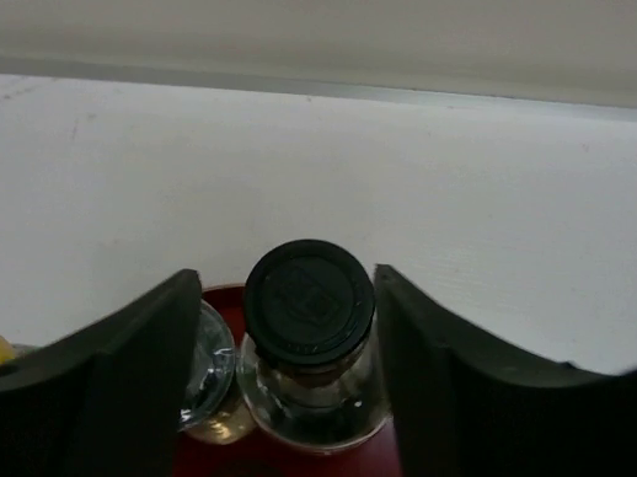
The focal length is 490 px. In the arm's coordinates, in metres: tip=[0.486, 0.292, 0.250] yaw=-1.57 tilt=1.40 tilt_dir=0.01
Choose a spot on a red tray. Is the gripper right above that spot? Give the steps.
Red tray: at (255, 472)
Going straight down, the gripper lands at: (320, 401)
Error right in the picture ~ -0.044 m
Error up in the picture ~ -0.044 m
Picture right, in the arm's axes = (cos(yaw), sin(yaw)) = (cos(-1.57), sin(-1.57)) = (0.001, -1.000)
Picture up, in the arm's axes = (-sin(yaw), cos(yaw)) = (1.000, 0.001)
Move = error right * picture right + error up * picture up = -0.044 * (0.001, -1.000) + (-0.044) * (1.000, 0.001) = (-0.044, 0.044) m
New position = tip + move = (0.486, 0.292) + (-0.044, 0.044) = (0.442, 0.336) m
Distance to move = sqrt((-0.044)**2 + 0.044**2) = 0.062 m
Lined up (within 0.02 m)? 0.062 >= 0.02, so no
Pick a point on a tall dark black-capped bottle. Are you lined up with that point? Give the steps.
Tall dark black-capped bottle: at (309, 376)
Going straight down, the gripper lands at: (320, 401)
Error right in the picture ~ 0.008 m (measured in the arm's xy plane; from this camera angle, the point appears left of the landing spot)
Error up in the picture ~ -0.033 m (measured in the arm's xy plane; from this camera angle, the point appears above the landing spot)
Picture right, in the arm's axes = (cos(yaw), sin(yaw)) = (cos(-1.57), sin(-1.57)) = (0.001, -1.000)
Picture up, in the arm's axes = (-sin(yaw), cos(yaw)) = (1.000, 0.001)
Move = error right * picture right + error up * picture up = 0.008 * (0.001, -1.000) + (-0.033) * (1.000, 0.001) = (-0.033, -0.008) m
New position = tip + move = (0.486, 0.292) + (-0.033, -0.008) = (0.453, 0.284) m
Distance to move = sqrt((-0.033)**2 + (-0.008)**2) = 0.034 m
Lined up (within 0.02 m)? 0.034 >= 0.02, so no
